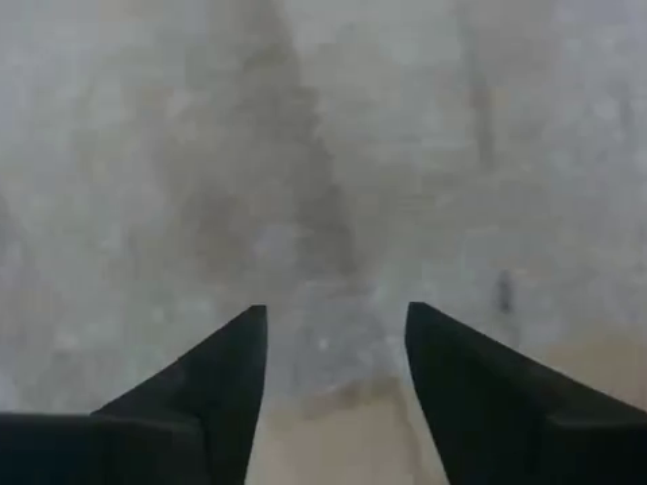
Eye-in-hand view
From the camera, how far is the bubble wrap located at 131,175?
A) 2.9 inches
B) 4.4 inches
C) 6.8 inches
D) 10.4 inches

B) 4.4 inches

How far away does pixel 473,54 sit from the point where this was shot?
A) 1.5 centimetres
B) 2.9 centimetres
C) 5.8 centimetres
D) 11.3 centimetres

D) 11.3 centimetres

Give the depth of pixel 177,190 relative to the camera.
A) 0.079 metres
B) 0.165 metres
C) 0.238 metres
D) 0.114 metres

D) 0.114 metres

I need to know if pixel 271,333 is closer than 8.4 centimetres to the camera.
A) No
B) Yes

A) No

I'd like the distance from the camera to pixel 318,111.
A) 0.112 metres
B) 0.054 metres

A) 0.112 metres

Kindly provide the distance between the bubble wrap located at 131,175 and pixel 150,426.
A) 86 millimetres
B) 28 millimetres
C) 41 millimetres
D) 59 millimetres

A) 86 millimetres

